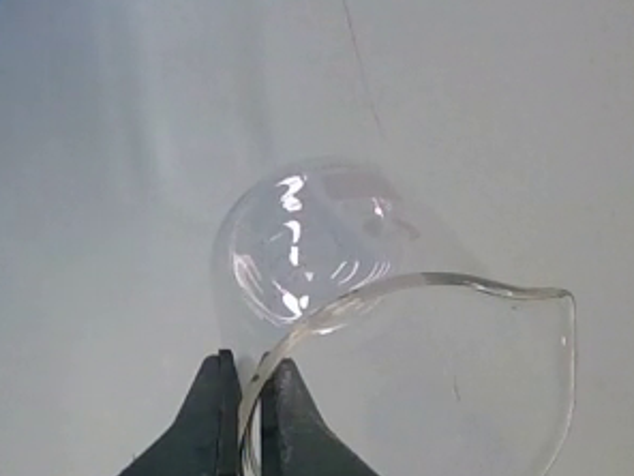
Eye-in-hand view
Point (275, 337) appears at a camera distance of 31.8 cm.
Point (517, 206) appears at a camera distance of 34.2 cm.
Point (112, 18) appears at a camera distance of 29.0 cm.
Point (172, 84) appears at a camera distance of 29.8 cm.
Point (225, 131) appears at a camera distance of 30.5 cm.
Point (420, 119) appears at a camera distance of 32.6 cm.
